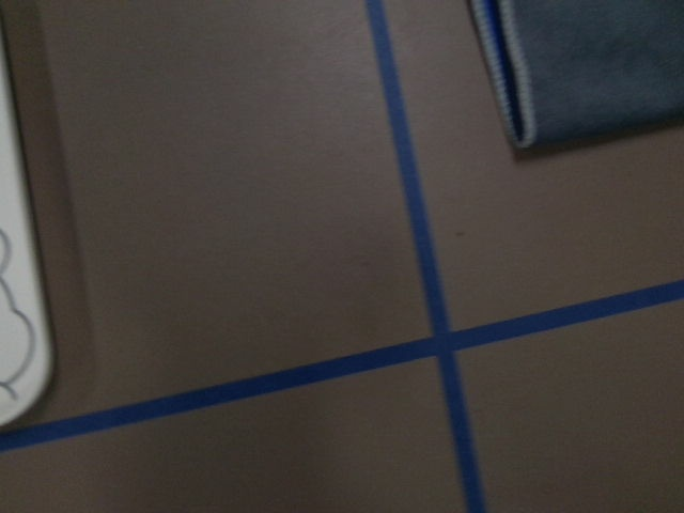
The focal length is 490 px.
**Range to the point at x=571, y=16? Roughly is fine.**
Approx. 0.27m

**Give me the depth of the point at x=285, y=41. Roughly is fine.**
Approx. 0.28m

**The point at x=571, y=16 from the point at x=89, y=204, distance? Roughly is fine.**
Approx. 0.28m

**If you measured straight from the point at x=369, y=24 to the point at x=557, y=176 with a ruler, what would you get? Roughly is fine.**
Approx. 0.13m

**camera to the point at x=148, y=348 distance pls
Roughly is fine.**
Approx. 0.26m

